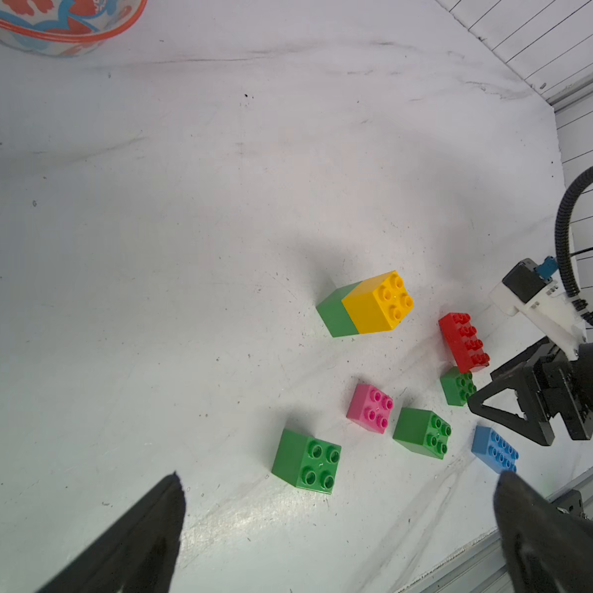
further back: the blue brick @ (488, 445) or the pink cube @ (370, 408)	blue brick
the pink cube @ (370, 408) span across (centimetres)	4
the green cube @ (307, 458) maximum length (centimetres)	5
